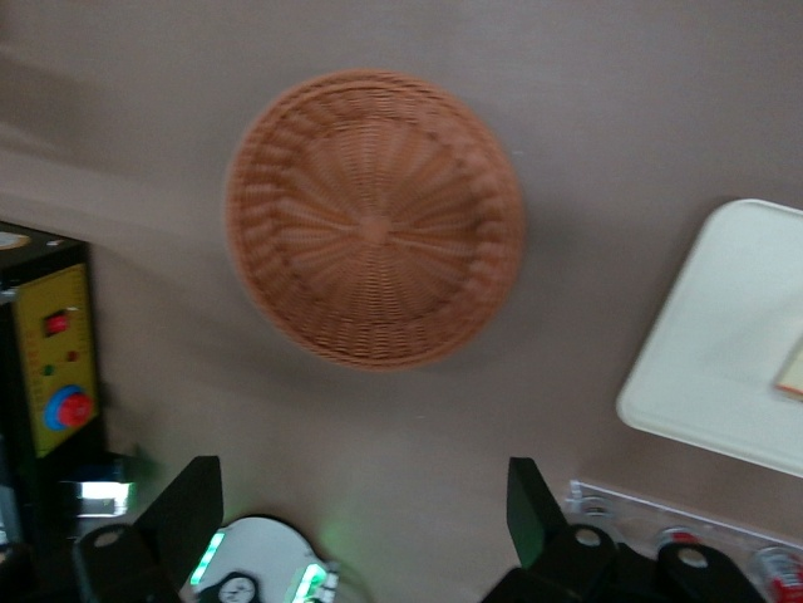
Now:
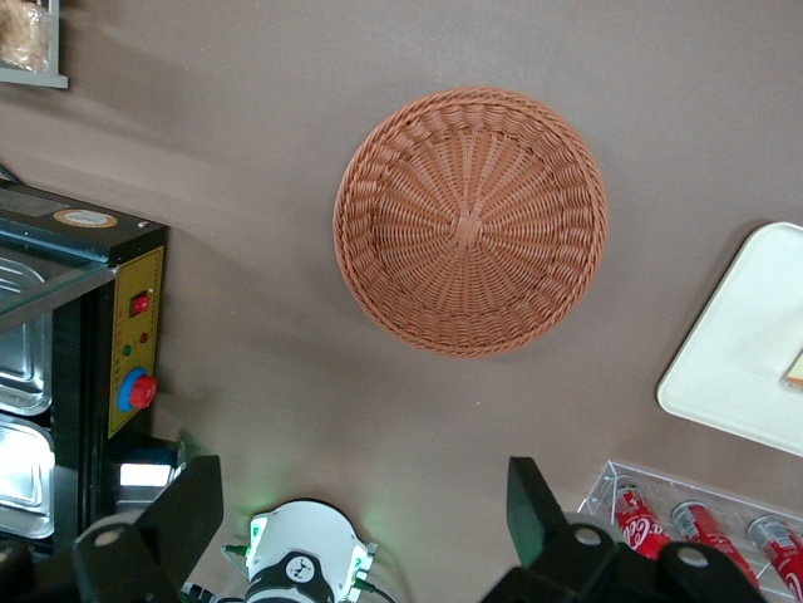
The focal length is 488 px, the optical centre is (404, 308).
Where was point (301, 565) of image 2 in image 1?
[238, 587]
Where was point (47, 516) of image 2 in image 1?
[4, 530]
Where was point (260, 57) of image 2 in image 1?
[145, 61]
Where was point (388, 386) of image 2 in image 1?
[323, 399]
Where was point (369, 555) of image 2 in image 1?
[332, 574]
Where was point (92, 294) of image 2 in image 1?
out of view
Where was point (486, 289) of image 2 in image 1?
[406, 294]
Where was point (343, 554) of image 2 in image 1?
[290, 574]
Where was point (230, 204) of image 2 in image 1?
[141, 216]
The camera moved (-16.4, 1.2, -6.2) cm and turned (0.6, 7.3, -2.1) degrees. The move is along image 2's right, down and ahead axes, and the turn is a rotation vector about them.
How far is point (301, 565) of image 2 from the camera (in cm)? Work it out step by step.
In image 1: (238, 587)
Lens distortion: small
With the camera's turn undone = (238, 587) rotated by (-0.6, -7.3, 2.1) degrees = (153, 602)
Disparity in x = 153 - 301 = -148 px
Pixels from centre = 153 - 404 = -251 px
Depth = (focal length · move right - pixels from centre · move ahead) / disparity = (488 · (-16.4) - (-251) · (-6.2)) / (-148) = (-8003.2 - 1556.2) / (-148) = -9559.4 / (-148) = 64.6 cm
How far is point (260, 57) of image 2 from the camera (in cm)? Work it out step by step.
In image 1: (145, 61)
Lens distortion: small
With the camera's turn undone = (145, 61) rotated by (-0.6, -7.3, 2.1) degrees = (71, 37)
Disparity in x = 71 - 260 = -189 px
Pixels from centre = 71 - 404 = -333 px
Depth = (focal length · move right - pixels from centre · move ahead) / disparity = (488 · (-16.4) - (-333) · (-6.2)) / (-189) = (-8003.2 - 2064.6) / (-189) = -10067.8 / (-189) = 53.3 cm
